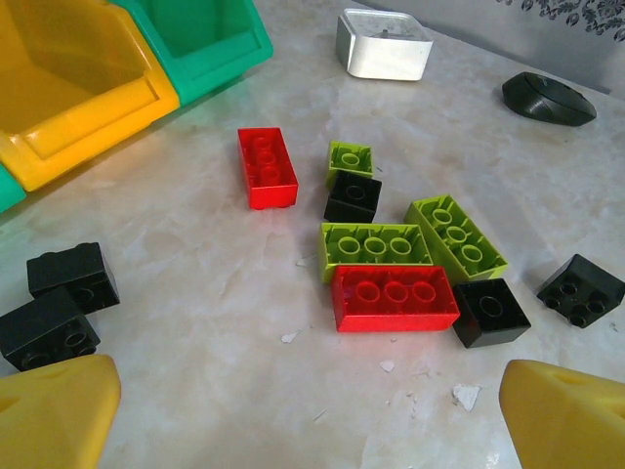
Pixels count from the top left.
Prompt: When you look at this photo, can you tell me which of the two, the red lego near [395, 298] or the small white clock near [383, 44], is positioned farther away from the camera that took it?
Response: the small white clock

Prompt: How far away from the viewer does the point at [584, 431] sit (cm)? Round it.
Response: around 7 centimetres

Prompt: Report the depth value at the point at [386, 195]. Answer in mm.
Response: around 291 millimetres

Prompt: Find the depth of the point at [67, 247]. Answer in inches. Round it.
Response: around 9 inches

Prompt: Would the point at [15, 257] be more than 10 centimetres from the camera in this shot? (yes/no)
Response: yes

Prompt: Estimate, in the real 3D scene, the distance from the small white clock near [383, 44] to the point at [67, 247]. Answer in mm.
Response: around 329 millimetres

